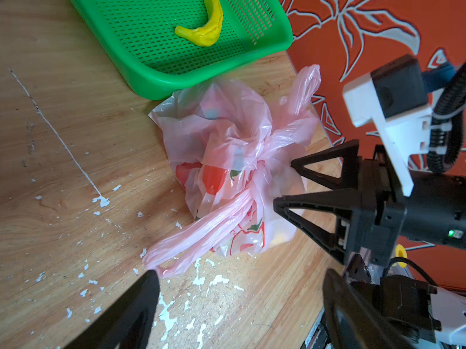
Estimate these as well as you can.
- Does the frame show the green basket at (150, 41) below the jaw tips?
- No.
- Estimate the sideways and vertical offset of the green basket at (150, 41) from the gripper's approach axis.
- The sideways and vertical offset from the gripper's axis to the green basket at (150, 41) is 14 centimetres to the left and 12 centimetres up.
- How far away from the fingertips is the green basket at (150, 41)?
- Something like 37 centimetres.
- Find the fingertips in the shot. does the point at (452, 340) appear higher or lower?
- The point at (452, 340) is lower in the shot.
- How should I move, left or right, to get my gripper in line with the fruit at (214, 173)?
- It's left for the fruit at (214, 173).
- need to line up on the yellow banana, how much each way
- Move 6 centimetres to the left and 13 centimetres up.
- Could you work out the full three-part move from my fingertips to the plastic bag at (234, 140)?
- 0 centimetres to the left, 2 centimetres up and 14 centimetres forward in the hand's frame.
